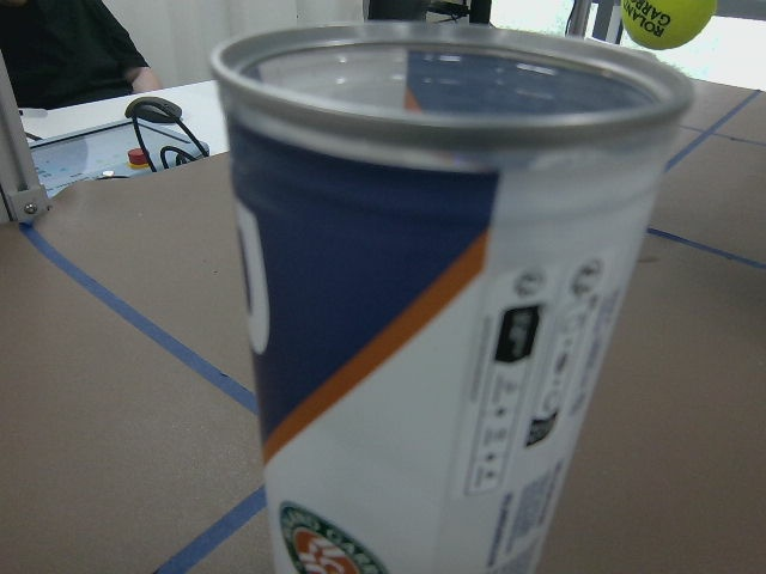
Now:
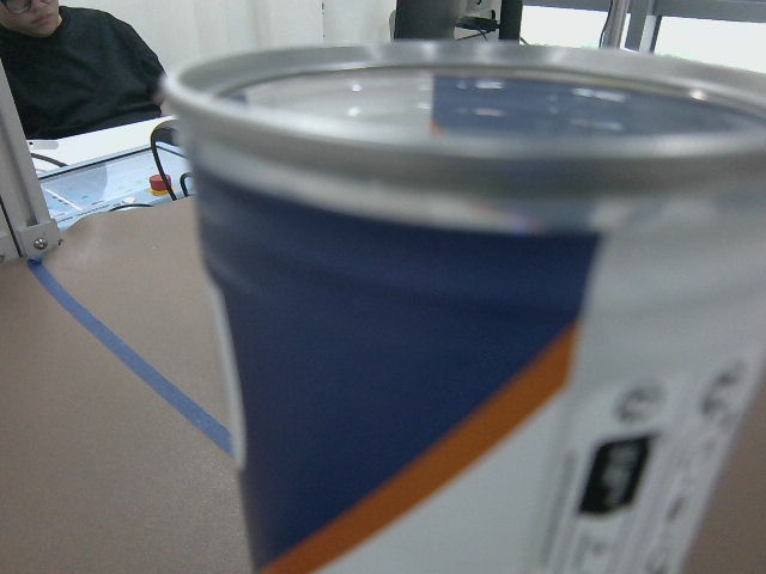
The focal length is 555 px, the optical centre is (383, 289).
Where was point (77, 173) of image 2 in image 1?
[54, 147]
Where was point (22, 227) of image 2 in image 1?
[13, 192]
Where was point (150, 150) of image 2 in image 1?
[129, 124]
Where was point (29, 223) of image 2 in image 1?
[19, 188]
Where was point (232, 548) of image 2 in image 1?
[227, 463]
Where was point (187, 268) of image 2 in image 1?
[173, 233]
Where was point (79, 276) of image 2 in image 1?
[70, 239]
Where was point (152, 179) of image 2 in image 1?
[131, 153]
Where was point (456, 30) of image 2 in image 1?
[429, 14]
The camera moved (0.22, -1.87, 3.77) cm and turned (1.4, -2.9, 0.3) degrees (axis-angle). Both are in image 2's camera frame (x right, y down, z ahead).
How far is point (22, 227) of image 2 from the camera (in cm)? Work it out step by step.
Same point in image 1: (13, 192)
Lens distortion: small
Corrected for the turn = (13, 192) rotated by (-1.4, 2.9, -0.3) degrees = (53, 211)
Shift in x = 53 - 22 = 31 px
Pixels from centre = 53 - 383 = -330 px
Depth = (focal length * move right - pixels from centre * move ahead) / shift = (555 * 0.22 - (-330) * 3.77) / 31 = (122.1 - (-1244.1)) / 31 = 1366.2 / 31 = 44.1 cm
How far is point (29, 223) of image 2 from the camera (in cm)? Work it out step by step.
Same point in image 1: (19, 188)
Lens distortion: small
Corrected for the turn = (19, 188) rotated by (-1.4, 2.9, -0.3) degrees = (59, 207)
Shift in x = 59 - 29 = 30 px
Pixels from centre = 59 - 383 = -324 px
Depth = (focal length * move right - pixels from centre * move ahead) / shift = (555 * 0.22 - (-324) * 3.77) / 30 = (122.1 - (-1221.48)) / 30 = 1343.58 / 30 = 44.8 cm
